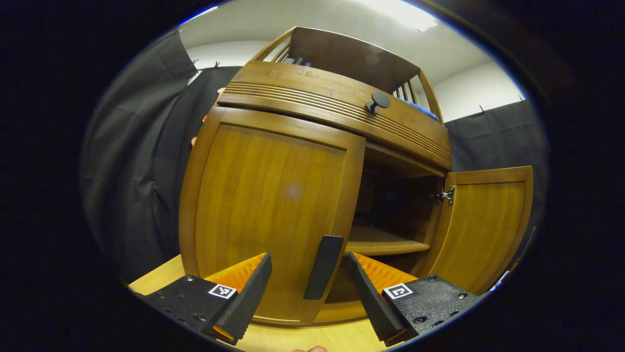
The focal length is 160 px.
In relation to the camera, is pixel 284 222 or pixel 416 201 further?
pixel 416 201

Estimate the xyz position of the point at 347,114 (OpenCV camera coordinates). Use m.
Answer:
(0.062, -0.124, 0.239)

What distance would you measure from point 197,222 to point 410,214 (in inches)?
20.65

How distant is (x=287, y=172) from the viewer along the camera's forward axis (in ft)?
0.716

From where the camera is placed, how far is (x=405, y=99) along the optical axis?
52.7 cm

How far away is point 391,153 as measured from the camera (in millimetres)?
264

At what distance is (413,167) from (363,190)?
0.302m

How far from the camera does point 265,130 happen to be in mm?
211

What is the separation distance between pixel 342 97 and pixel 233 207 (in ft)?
0.896

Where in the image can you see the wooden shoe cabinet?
(337, 104)

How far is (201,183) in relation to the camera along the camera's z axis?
18.9 centimetres

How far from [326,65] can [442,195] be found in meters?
0.768

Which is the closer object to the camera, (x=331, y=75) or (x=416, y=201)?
(x=331, y=75)

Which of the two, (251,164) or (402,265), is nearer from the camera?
(251,164)

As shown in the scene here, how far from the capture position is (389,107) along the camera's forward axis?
10.40 inches

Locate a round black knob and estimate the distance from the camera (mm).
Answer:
[376, 101], 214 mm

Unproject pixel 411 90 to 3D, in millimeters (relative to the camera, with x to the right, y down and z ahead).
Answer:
(451, -451, 486)

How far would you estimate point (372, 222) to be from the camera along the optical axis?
0.591m

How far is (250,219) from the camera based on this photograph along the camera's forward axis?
20.7 centimetres

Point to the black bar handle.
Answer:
(322, 266)
